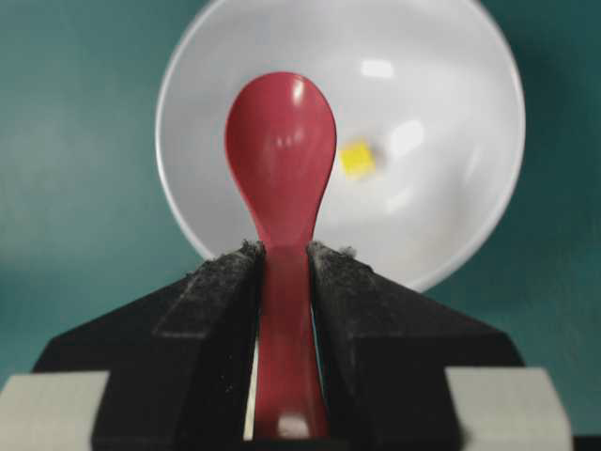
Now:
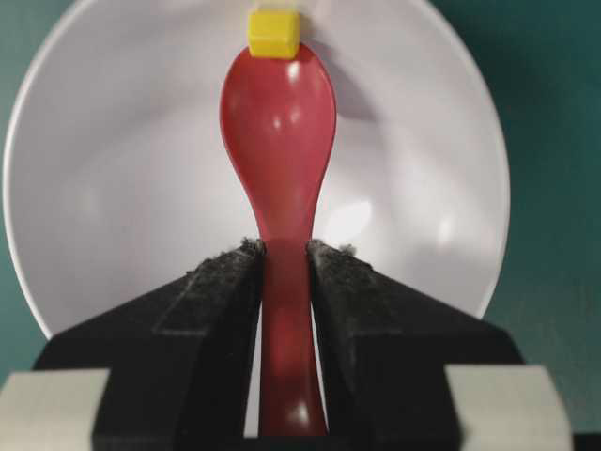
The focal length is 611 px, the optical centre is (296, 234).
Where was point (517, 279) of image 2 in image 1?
[535, 211]
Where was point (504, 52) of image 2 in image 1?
[519, 35]
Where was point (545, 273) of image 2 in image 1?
[557, 206]
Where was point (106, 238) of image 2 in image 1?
[215, 166]
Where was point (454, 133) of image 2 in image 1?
[479, 77]
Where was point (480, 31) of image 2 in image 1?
[500, 21]
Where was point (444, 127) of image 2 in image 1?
[472, 74]
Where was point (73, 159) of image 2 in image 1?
[197, 102]
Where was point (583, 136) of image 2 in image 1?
[584, 98]
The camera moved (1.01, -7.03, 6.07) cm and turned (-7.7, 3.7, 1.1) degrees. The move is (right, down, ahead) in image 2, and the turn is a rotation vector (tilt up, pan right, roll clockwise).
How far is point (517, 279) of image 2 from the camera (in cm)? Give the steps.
Match in image 1: (535, 211)
Lens distortion: small
Corrected for the turn = (535, 211) rotated by (7.7, -3.7, -1.1) degrees = (492, 125)
Shift in y = 125 − 279 = -154 px
Pixels from centre = 125 − 234 = -109 px
Depth = (focal length × move down − pixels from centre × move ahead) / shift = (611 × (-7.03) − (-109) × 6.07) / (-154) = (-4295.33 − (-661.63)) / (-154) = -3633.7 / (-154) = 23.6 cm
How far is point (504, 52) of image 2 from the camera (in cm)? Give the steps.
Match in image 1: (519, 35)
Lens distortion: small
Corrected for the turn = (519, 35) rotated by (7.7, -3.7, -1.1) degrees = (481, -59)
Shift in y = -59 − 52 = -111 px
Pixels from centre = -59 − 234 = -293 px
Depth = (focal length × move down − pixels from centre × move ahead) / shift = (611 × (-7.03) − (-293) × 6.07) / (-111) = (-4295.33 − (-1778.51)) / (-111) = -2516.82 / (-111) = 22.7 cm
